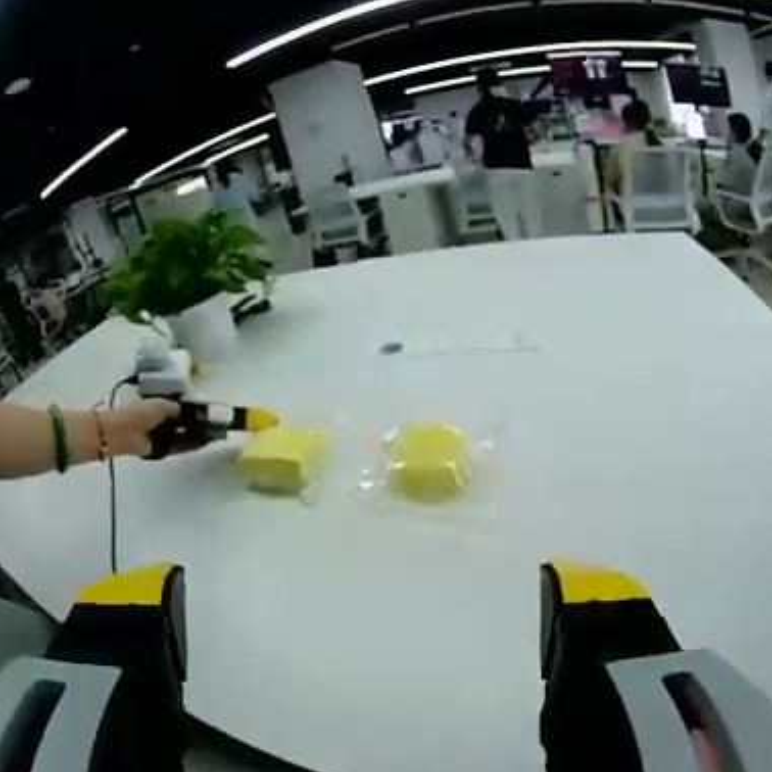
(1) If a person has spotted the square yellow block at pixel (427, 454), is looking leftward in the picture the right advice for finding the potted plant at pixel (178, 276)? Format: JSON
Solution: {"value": "yes"}
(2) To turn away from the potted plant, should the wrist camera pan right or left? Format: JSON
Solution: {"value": "right"}
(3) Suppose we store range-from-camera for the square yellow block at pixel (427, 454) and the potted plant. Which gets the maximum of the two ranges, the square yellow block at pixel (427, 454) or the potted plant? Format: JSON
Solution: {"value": "the potted plant"}
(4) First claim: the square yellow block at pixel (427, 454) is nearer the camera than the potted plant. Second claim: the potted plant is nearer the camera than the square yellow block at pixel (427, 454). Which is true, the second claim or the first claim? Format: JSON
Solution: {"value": "the first claim"}
